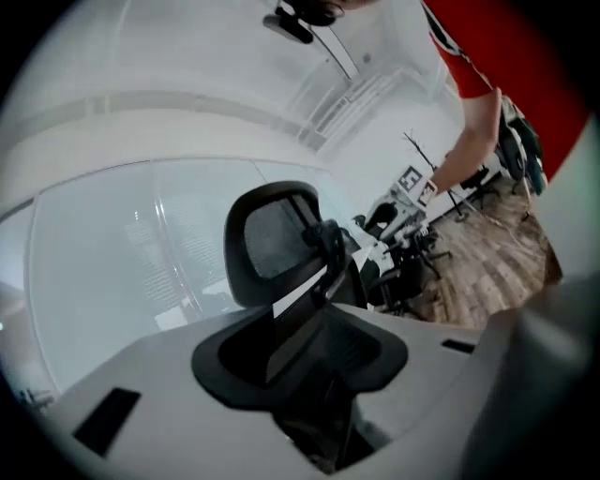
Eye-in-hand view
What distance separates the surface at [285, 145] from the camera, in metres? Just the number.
2.489
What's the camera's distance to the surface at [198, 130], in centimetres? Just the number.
134.2
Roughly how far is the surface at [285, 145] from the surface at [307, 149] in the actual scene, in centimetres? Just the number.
86.2
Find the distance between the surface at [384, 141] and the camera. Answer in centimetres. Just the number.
251.9
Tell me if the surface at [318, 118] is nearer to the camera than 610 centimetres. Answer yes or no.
yes
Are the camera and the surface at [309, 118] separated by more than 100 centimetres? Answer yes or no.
yes
